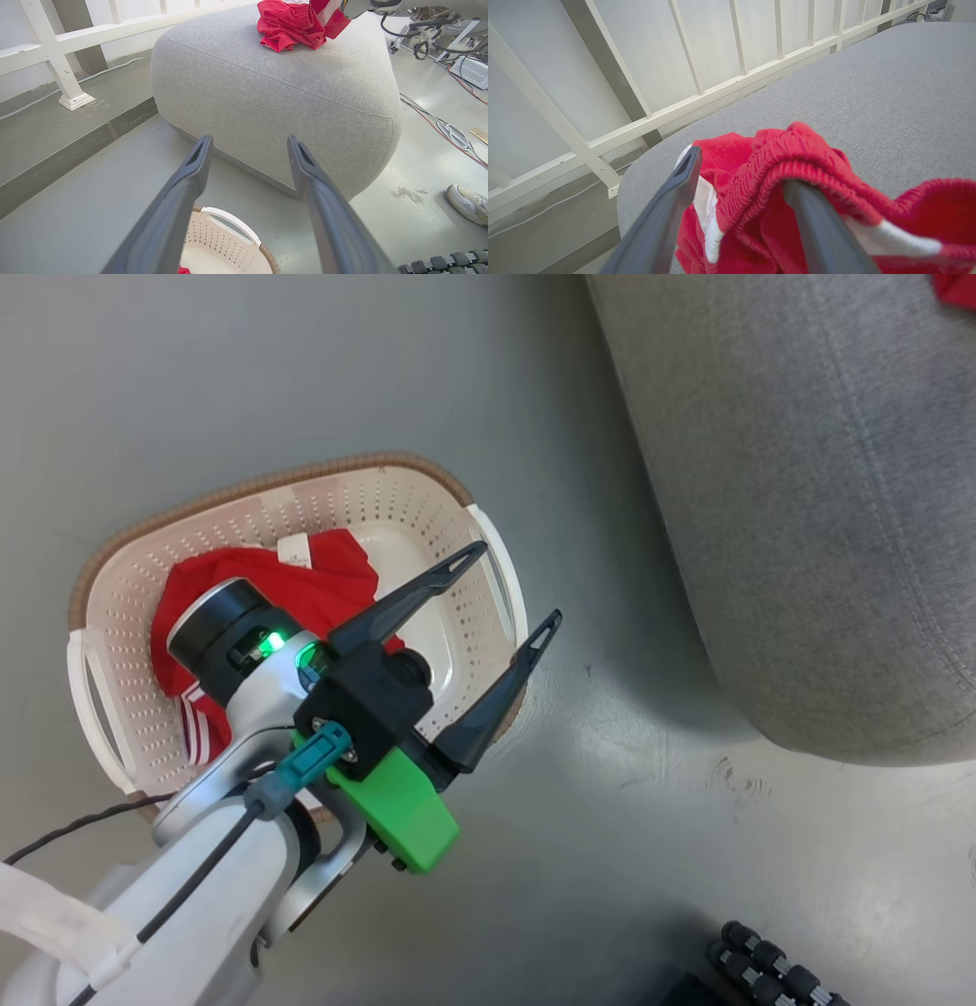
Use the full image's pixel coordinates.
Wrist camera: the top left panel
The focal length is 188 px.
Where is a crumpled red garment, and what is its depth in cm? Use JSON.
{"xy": [297, 23], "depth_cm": 30.7}
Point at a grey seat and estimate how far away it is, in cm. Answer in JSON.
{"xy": [285, 87], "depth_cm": 31.0}
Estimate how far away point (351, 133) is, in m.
0.29
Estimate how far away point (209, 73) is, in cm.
34.8
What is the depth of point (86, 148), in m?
0.48
